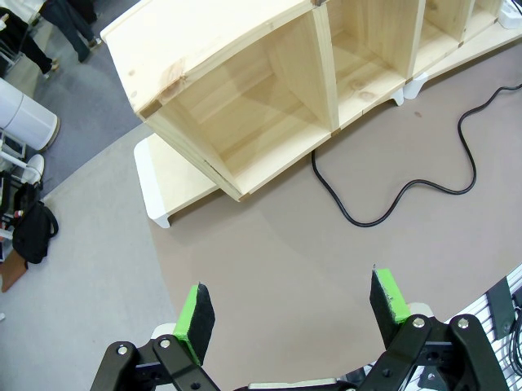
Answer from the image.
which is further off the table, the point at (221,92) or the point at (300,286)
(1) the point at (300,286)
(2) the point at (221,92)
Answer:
2
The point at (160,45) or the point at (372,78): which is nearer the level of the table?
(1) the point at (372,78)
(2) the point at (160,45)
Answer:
1
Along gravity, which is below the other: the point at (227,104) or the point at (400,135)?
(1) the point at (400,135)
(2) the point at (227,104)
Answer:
1
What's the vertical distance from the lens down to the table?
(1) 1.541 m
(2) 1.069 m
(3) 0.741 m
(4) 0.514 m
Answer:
4
